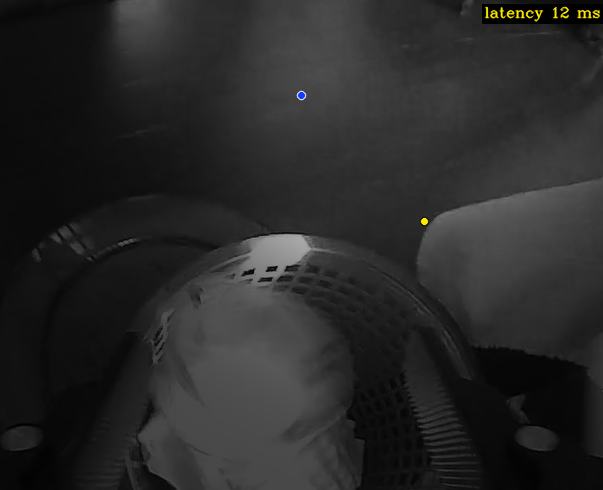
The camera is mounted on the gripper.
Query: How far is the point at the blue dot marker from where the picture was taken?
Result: Approximately 46 inches.
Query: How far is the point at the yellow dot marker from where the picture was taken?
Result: It's roughly 43 inches from the lens.
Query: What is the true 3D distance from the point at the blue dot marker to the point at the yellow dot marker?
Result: Roughly 17 inches.
